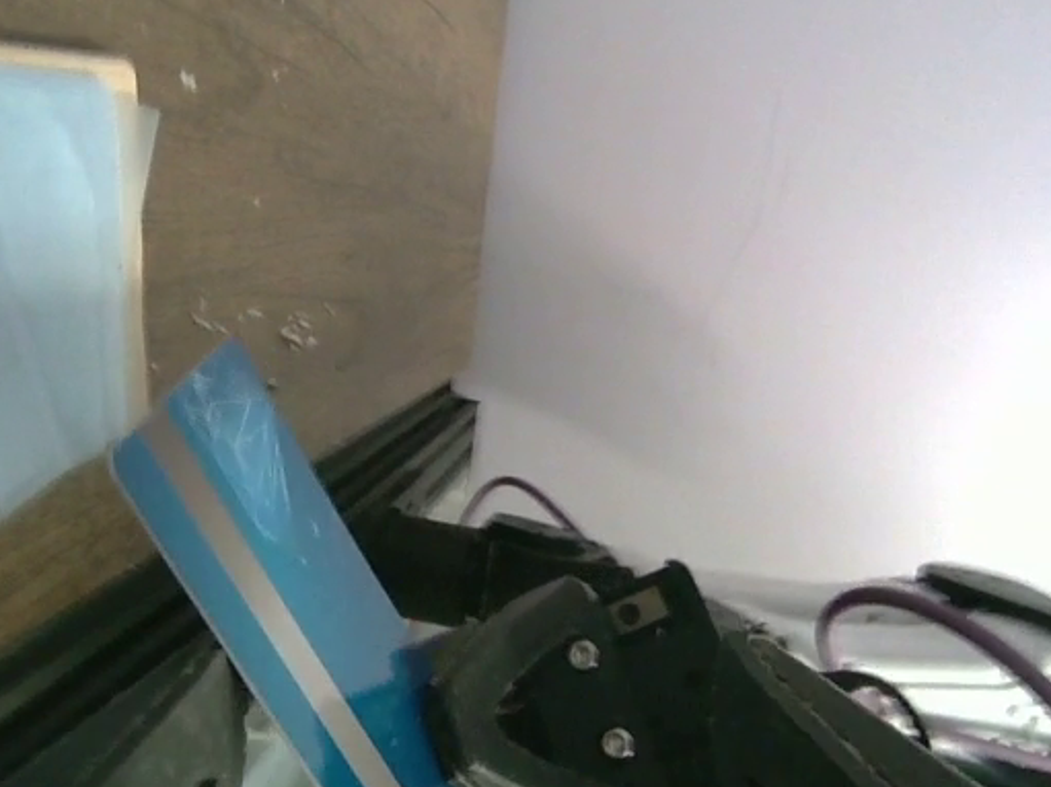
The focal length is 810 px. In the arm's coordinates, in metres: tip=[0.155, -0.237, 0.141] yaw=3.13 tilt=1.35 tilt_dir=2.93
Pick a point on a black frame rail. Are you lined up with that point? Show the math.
Black frame rail: pixel (75, 654)
Where the gripper would land if it went straight down: left of the image
Offset right in the image ≈ 0.062 m
Offset up in the image ≈ -0.118 m
Image right, in the arm's axes = (cos(yaw), sin(yaw)) = (cos(3.13), sin(3.13)) = (-1.000, 0.012)
Image up, in the arm's axes = (-sin(yaw), cos(yaw)) = (-0.012, -1.000)
Move = offset right × image right + offset up × image up = 0.062 × (-1.000, 0.012) + (-0.118) × (-0.012, -1.000) = (-0.061, 0.119) m
Goal = tip + move = (0.155, -0.237) + (-0.061, 0.119) = (0.094, -0.118) m
Distance to move = √((-0.061)² + 0.119²) = 0.134 m
Lined up (within 0.02 m)? 0.134 ≥ 0.02, so no
